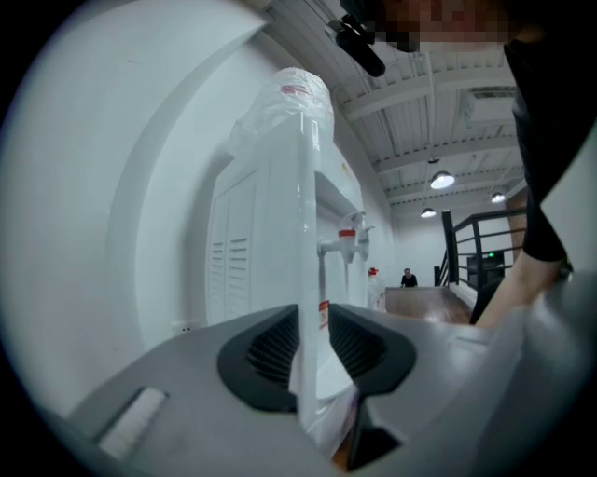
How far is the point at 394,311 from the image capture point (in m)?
1.277

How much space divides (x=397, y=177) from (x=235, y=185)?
4422mm

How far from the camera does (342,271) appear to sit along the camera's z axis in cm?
27.3

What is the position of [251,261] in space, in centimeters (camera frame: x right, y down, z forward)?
(-6.4, 3.0, 17.0)

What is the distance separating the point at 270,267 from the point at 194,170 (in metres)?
0.485

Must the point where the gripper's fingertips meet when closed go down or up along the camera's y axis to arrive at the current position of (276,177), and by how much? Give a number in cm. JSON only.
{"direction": "up", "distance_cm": 12.6}

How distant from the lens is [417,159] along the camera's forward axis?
7.557 ft

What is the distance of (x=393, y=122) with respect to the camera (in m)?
1.780

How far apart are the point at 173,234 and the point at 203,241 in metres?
0.099

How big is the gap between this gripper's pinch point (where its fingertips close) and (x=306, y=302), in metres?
0.014

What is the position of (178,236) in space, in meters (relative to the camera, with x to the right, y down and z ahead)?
(-0.374, -0.005, 0.345)

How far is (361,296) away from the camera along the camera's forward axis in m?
0.323

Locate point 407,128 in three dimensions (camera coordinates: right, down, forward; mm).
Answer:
(1902, -2004, 1813)

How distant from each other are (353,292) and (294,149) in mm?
310

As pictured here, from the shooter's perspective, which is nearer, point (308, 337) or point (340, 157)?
point (308, 337)

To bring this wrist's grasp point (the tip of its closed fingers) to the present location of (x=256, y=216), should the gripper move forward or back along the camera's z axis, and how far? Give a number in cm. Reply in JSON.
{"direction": "forward", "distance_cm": 6.6}

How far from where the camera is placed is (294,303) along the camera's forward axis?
123 millimetres

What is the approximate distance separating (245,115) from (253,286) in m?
0.367

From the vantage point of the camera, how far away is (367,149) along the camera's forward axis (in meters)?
2.532

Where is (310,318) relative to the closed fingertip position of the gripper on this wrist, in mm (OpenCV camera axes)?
(-1, 23, 12)

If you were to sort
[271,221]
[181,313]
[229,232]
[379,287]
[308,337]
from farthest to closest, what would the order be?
[379,287], [181,313], [229,232], [271,221], [308,337]

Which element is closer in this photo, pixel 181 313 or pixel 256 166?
pixel 256 166

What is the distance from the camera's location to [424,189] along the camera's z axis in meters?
3.325

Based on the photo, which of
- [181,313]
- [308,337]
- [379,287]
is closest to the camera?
[308,337]

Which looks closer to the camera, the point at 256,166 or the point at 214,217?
the point at 256,166

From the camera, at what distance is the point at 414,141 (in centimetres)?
205.4

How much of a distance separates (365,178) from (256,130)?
7.796 ft
